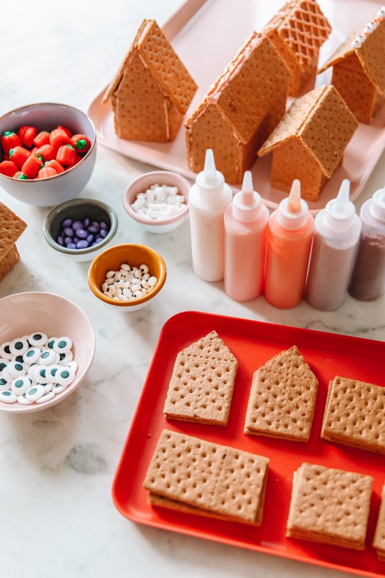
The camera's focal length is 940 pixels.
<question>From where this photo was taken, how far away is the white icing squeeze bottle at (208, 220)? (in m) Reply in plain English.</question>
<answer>Estimated at 0.852 metres.</answer>
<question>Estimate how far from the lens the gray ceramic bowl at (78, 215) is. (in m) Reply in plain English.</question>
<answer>Approximately 0.938 metres.</answer>
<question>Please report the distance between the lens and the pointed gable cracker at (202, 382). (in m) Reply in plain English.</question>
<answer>The pointed gable cracker at (202, 382) sits about 0.824 metres away.</answer>
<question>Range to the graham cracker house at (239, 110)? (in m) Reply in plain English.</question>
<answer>Somewhere near 0.909 metres.</answer>
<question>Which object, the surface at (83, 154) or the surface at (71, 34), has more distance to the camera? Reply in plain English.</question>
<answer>Probably the surface at (71, 34).</answer>
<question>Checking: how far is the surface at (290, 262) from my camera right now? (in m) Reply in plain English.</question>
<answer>Close to 0.844 metres.</answer>
